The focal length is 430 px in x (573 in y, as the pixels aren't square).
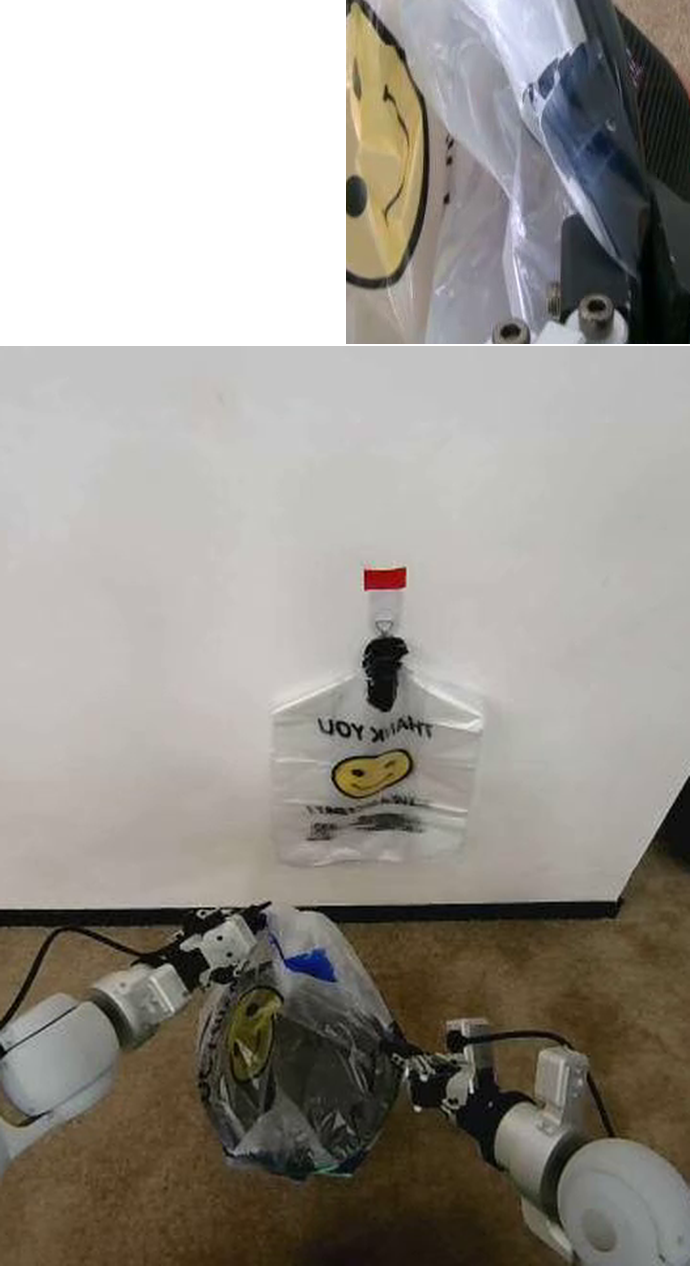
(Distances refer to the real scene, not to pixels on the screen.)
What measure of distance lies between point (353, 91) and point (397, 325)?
9.0 centimetres

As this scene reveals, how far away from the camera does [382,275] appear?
0.743 feet

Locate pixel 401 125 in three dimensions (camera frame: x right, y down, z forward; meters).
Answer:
(-0.057, -0.017, 0.223)

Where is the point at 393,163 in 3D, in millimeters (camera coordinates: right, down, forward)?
(-61, -3, 226)

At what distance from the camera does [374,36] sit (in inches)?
8.45

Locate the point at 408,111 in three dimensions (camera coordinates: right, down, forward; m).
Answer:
(-0.053, -0.022, 0.222)

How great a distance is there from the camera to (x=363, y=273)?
22.5cm

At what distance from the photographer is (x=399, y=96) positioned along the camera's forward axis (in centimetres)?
22.0

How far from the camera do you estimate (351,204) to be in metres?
0.226

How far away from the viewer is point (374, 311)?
0.223 meters

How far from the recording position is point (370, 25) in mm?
214

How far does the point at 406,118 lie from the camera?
0.222 meters

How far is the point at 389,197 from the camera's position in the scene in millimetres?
228
